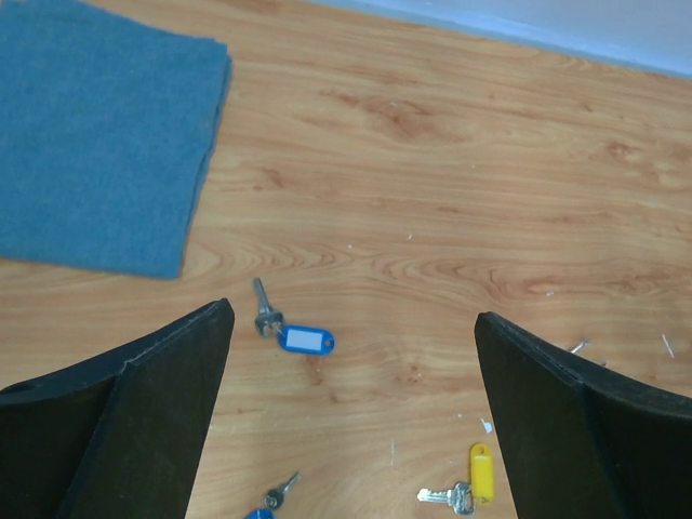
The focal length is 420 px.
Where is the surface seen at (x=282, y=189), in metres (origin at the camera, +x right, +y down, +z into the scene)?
(-0.067, -0.071, 0.406)

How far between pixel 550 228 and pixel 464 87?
202mm

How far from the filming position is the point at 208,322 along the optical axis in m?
0.127

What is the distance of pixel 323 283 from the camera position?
1.268 ft

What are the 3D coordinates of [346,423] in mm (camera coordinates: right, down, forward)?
(-5, 133, 352)

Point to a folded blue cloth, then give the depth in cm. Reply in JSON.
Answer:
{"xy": [98, 130], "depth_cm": 35.9}

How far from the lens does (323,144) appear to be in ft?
1.429

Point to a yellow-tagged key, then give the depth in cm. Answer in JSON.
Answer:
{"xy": [481, 471], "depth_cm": 36.4}

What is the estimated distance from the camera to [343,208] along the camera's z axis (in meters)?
0.417

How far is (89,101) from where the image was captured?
1.193ft

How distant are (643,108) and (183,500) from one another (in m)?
0.732

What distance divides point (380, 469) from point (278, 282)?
17.9 centimetres

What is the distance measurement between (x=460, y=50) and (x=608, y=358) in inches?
16.03

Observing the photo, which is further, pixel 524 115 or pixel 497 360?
pixel 524 115

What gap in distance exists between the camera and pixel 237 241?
1.239 feet

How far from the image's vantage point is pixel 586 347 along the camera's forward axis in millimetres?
439

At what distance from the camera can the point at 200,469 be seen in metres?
0.313

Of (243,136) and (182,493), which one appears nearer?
(182,493)

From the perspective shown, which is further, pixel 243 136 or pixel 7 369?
pixel 243 136

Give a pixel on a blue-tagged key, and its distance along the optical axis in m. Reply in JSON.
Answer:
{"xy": [305, 341], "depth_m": 0.360}
